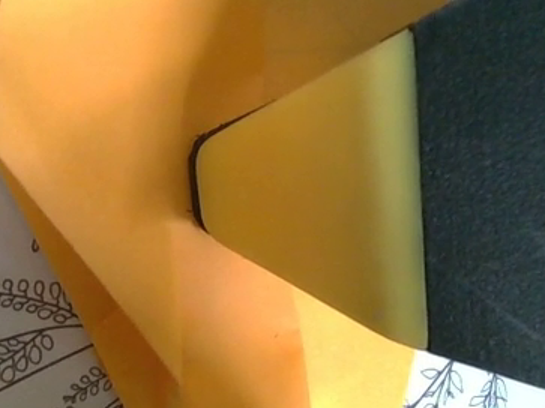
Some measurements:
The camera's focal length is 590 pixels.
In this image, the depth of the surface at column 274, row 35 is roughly 10.5cm.
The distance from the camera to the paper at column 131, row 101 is 8.8cm.
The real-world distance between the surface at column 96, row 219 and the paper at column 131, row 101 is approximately 1.9cm.
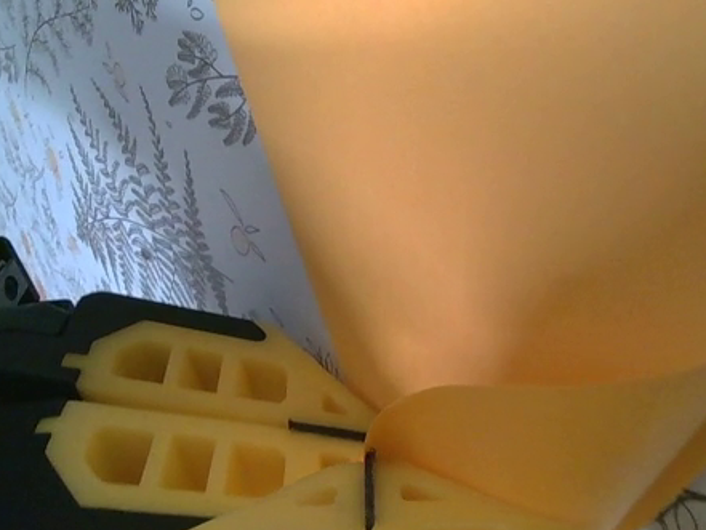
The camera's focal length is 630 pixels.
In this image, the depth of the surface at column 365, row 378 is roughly 13.1cm.
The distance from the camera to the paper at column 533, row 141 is 8.0cm.
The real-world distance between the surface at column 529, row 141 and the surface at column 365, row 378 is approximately 6.7cm.
